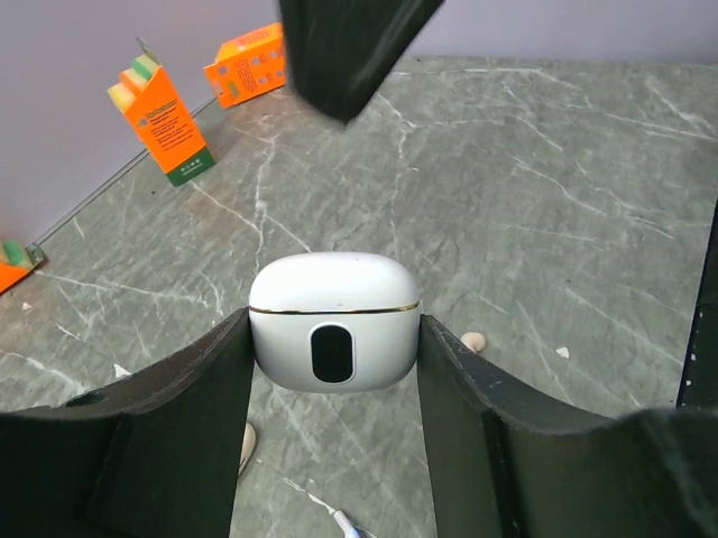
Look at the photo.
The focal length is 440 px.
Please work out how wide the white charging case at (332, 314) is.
2.0 in
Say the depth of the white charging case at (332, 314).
5.0 in
